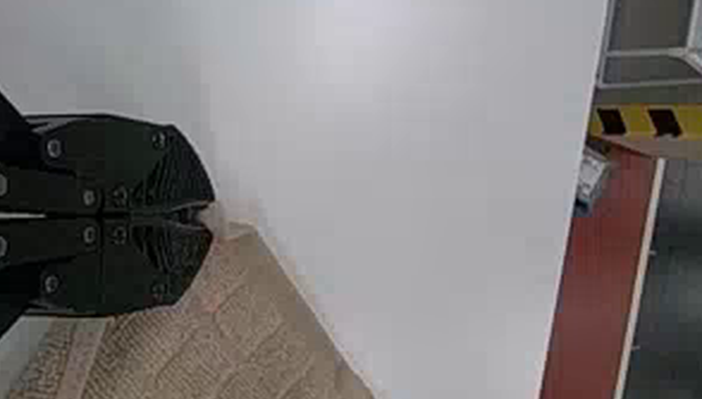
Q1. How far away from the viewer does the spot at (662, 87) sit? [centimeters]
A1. 169.9

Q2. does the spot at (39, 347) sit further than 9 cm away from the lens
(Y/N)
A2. Y

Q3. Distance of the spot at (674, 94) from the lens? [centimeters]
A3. 167.3

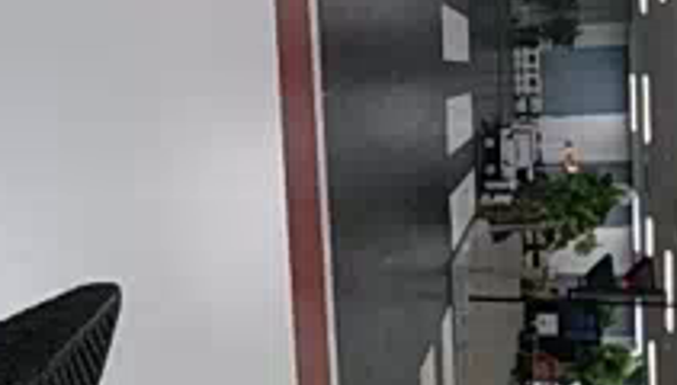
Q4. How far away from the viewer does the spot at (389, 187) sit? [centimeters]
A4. 449.0

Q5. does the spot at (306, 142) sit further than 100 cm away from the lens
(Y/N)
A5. Y

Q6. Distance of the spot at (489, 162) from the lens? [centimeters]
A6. 951.8

